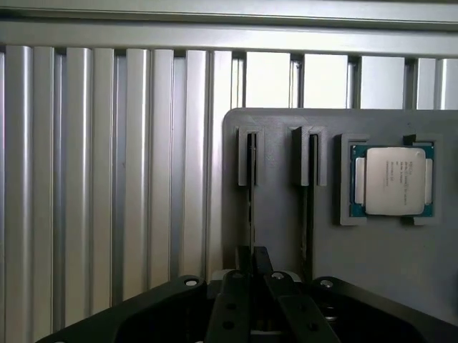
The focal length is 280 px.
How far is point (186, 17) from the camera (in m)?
0.193
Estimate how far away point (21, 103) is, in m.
0.189
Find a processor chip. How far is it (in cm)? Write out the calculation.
Pixel: (395, 192)
Edges: (395, 147), (395, 215)
Size in pixels = 215 - 147 = 68 px
True size ≈ 4.2 cm
Distance from the camera = focal length * true size / size in pixels = 280 * 4.2 / 68 = 17.3 cm
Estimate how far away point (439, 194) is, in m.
0.175
